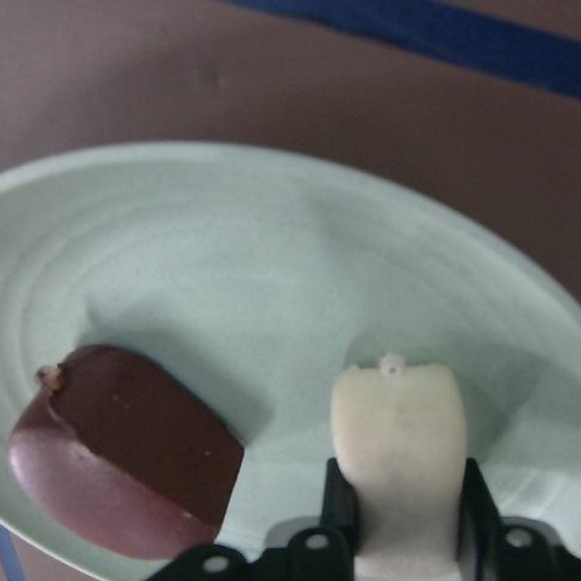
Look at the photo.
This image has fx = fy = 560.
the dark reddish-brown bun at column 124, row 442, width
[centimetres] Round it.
6 centimetres.
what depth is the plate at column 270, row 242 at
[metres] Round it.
0.13 metres.
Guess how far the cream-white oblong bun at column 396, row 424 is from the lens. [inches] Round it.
6 inches.
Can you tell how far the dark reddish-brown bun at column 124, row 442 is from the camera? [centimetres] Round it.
14 centimetres.
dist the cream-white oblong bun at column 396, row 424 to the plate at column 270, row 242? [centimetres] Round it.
5 centimetres.
